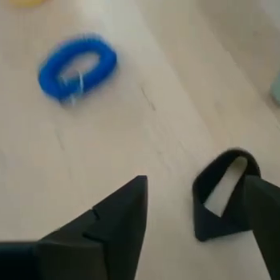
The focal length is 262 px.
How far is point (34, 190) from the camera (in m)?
0.150
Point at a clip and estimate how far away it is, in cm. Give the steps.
Position in the image: (222, 197)
Edge pixels: (226, 152), (226, 234)
Span in pixels = 234 - 152 = 82 px
True span ~ 4.9 cm
Depth = focal length * true span / span in pixels = 262 * 4.9 / 82 = 15.7 cm
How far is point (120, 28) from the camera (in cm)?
20.7
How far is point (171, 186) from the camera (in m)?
0.154
